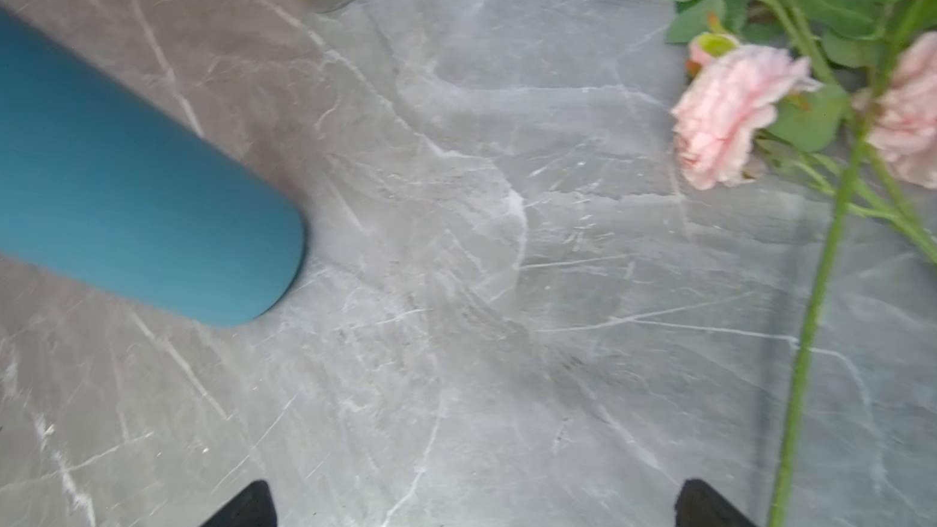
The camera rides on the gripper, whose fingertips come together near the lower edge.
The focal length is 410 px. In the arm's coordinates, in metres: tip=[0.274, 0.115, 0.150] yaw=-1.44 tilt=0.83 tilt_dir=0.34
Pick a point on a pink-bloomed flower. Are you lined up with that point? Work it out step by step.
Pink-bloomed flower: pixel (725, 109)
Where the gripper would land, going straight down: (529, 454)
Error right in the picture ≈ 0.112 m
Error up in the picture ≈ 0.155 m
Picture right, in the arm's axes = (cos(yaw), sin(yaw)) = (cos(-1.44), sin(-1.44)) = (0.130, -0.991)
Picture up, in the arm's axes = (-sin(yaw), cos(yaw)) = (0.991, 0.130)
Move = error right * picture right + error up * picture up = 0.112 * (0.130, -0.991) + 0.155 * (0.991, 0.130) = (0.168, -0.091) m
New position = tip + move = (0.274, 0.115) + (0.168, -0.091) = (0.442, 0.024) m
Length of the move = sqrt(0.168^2 + (-0.091)^2) = 0.191 m
Lined up (within 0.02 m)? 0.191 >= 0.02, so no
